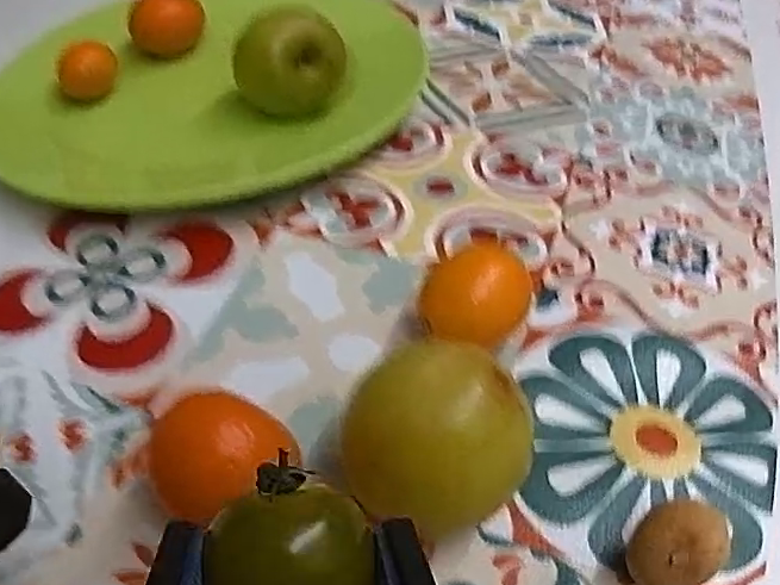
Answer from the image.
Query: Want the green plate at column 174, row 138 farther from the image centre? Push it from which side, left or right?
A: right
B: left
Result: A: right
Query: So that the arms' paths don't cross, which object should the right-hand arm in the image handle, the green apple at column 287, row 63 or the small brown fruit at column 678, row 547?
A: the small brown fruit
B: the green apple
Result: A: the small brown fruit
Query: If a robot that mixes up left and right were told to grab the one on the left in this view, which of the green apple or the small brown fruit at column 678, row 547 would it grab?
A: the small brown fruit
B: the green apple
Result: A: the small brown fruit
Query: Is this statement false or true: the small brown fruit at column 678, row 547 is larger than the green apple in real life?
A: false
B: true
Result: A: false
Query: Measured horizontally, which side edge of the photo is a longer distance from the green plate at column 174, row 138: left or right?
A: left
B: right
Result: B: right
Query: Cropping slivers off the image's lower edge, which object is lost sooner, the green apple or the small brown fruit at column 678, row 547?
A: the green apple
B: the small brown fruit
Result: B: the small brown fruit
